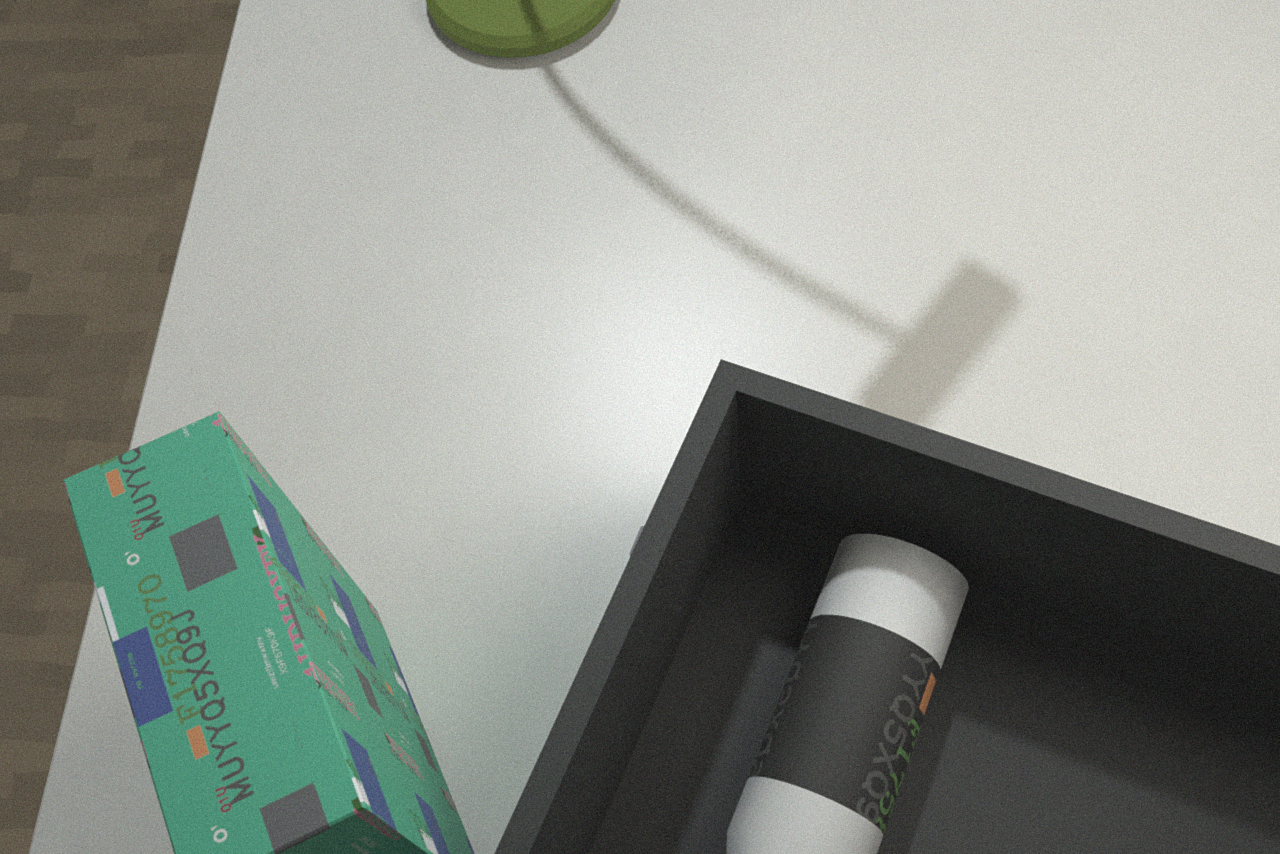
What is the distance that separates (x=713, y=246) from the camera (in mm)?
735

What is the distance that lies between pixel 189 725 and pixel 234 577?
49 mm

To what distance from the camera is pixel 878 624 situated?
56.9 cm

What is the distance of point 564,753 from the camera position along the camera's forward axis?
1.635 feet

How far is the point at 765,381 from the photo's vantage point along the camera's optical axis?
0.560 meters

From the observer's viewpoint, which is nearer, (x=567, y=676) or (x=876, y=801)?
(x=876, y=801)

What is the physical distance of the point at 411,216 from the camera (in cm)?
76.0

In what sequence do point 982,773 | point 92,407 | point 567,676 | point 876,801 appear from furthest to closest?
point 92,407 > point 567,676 > point 982,773 > point 876,801

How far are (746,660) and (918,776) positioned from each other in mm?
92

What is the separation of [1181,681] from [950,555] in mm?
116

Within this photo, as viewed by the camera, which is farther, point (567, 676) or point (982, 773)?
point (567, 676)

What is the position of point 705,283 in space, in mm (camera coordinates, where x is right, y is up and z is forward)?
(35, 77, 725)

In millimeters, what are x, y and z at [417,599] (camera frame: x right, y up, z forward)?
(-108, -84, 658)

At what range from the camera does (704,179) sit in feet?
2.477

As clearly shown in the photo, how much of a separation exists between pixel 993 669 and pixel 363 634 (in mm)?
282

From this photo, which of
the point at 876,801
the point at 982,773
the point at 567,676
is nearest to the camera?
the point at 876,801

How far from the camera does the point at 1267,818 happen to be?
0.579 metres

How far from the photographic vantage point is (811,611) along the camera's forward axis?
63.6 centimetres

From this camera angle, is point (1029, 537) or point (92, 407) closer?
point (1029, 537)

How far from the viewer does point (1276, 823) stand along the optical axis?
0.578m

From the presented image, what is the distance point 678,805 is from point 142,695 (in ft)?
0.860

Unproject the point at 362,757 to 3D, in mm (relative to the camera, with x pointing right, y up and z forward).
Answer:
(-89, -106, 434)

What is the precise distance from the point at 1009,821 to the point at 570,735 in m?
0.212
